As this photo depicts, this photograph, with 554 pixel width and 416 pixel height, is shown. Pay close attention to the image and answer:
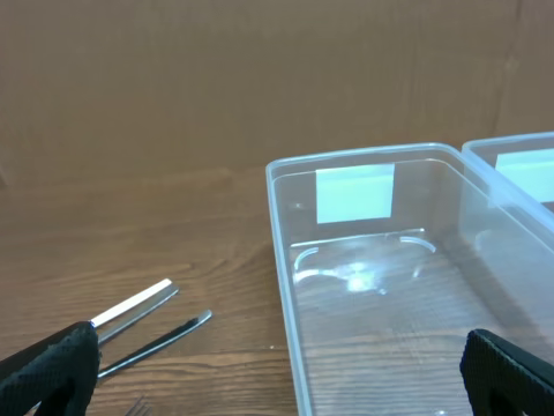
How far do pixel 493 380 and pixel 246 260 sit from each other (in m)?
0.33

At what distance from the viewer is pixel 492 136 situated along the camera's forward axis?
61.5cm

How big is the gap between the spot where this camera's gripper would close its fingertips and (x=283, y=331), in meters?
0.23

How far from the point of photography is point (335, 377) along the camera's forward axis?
0.884 feet

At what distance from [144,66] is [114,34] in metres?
0.06

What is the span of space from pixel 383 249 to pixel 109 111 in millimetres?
448

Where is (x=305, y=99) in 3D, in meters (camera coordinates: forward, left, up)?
(0.572, -0.043, 0.165)

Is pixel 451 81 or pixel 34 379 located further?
pixel 451 81

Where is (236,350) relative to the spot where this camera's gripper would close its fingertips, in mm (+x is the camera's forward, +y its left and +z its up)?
(202, 33, -79)

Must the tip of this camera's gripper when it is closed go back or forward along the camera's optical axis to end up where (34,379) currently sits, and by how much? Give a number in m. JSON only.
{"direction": "back", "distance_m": 0.023}

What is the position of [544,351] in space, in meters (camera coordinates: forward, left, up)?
(0.269, -0.197, -0.106)

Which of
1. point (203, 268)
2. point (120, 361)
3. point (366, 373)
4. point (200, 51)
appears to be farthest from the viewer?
point (200, 51)

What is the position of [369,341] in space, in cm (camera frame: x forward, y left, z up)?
(29.4, -7.3, -10.5)

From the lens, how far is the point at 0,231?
0.50 m

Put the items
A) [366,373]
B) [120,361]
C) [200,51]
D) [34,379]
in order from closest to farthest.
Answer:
[34,379] < [366,373] < [120,361] < [200,51]

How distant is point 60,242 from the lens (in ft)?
1.51

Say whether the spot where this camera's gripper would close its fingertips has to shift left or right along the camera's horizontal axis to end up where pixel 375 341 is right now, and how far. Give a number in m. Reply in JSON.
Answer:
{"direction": "right", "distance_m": 0.077}

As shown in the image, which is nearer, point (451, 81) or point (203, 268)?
point (203, 268)

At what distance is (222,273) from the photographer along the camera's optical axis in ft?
1.25

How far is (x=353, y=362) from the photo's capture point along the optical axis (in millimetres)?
278

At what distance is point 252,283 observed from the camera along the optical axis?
36.4 cm

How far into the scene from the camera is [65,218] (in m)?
0.51

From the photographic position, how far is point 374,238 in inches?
16.09

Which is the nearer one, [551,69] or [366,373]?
[366,373]

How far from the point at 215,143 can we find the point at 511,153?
16.10 inches

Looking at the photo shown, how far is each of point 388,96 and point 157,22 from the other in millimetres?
350

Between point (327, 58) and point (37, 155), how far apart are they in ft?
1.57
